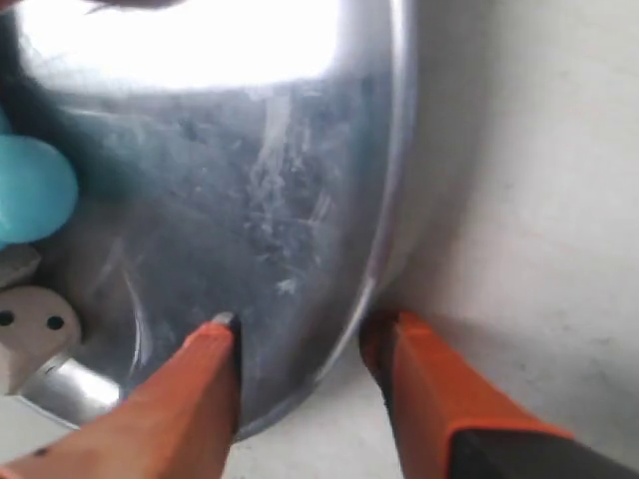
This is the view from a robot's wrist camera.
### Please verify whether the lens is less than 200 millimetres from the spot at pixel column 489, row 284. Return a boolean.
true

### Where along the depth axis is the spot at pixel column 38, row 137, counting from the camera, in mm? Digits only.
159

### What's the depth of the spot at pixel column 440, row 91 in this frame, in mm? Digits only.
94

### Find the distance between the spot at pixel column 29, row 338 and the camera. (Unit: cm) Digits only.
16.9

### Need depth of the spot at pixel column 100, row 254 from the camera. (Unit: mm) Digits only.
165

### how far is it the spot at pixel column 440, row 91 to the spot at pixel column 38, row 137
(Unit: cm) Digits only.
13.0

